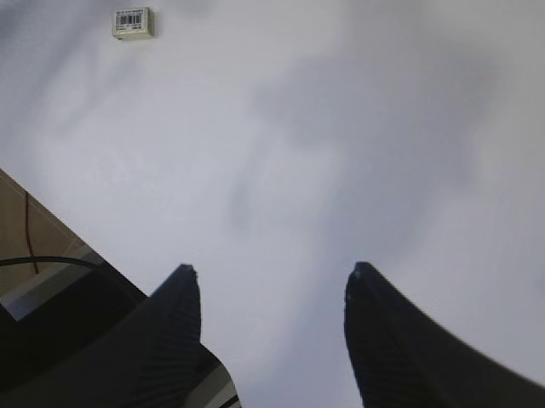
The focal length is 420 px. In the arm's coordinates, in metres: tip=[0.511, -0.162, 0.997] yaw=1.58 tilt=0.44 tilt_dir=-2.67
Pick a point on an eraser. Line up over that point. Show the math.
Eraser: pixel (133, 22)
Spot straight below the gripper: (320, 209)
Offset right in the picture: about -0.154 m
Offset up in the picture: about 0.154 m
Picture right, in the arm's axes = (cos(yaw), sin(yaw)) = (cos(1.58), sin(1.58)) = (-0.009, 1.000)
Picture up, in the arm's axes = (-sin(yaw), cos(yaw)) = (-1.000, -0.009)
Move = offset right * picture right + offset up * picture up = -0.154 * (-0.009, 1.000) + 0.154 * (-1.000, -0.009) = (-0.153, -0.155) m
Target = tip + move = (0.511, -0.162) + (-0.153, -0.155) = (0.358, -0.317) m
Distance to move = sqrt((-0.153)^2 + (-0.155)^2) = 0.218 m
Lined up before moving (within 0.02 m)? 0.218 >= 0.02, so no
